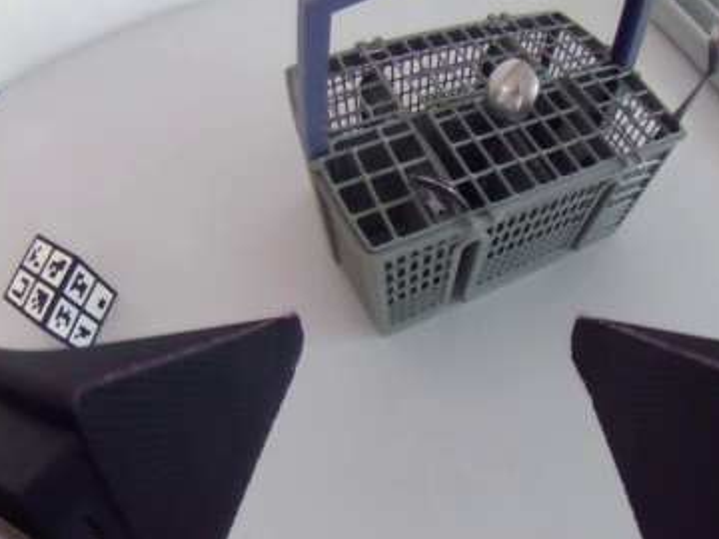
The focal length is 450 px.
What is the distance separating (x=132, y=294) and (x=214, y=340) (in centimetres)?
29.9

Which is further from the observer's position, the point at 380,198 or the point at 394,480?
the point at 394,480

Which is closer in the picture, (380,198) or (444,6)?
(380,198)

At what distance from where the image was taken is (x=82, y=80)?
0.47 m

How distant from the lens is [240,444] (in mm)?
84

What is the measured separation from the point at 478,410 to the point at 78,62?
2.093 feet

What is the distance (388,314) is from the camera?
0.894 ft

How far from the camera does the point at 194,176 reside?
0.38 meters

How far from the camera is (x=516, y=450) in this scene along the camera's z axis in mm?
261

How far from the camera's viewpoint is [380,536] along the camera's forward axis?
0.25 metres

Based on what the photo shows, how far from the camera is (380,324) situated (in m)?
0.28

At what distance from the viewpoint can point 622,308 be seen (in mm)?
294

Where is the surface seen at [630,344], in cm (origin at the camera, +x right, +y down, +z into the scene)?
(5.2, 1.6, 7.6)

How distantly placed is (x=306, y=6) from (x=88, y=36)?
0.57 m

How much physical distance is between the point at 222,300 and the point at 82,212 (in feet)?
0.61

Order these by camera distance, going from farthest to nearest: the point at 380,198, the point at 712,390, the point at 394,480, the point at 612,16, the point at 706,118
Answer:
the point at 612,16, the point at 706,118, the point at 394,480, the point at 380,198, the point at 712,390

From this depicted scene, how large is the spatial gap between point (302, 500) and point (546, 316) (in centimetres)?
20.6

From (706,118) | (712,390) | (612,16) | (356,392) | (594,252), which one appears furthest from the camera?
(612,16)

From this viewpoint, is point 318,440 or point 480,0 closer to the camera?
point 318,440

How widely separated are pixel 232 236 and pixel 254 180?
55mm

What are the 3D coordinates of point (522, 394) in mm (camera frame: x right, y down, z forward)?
(104, 85, 277)

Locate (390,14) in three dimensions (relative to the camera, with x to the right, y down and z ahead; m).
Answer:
(0.028, -0.300, 0.476)

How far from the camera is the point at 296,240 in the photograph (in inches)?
13.50
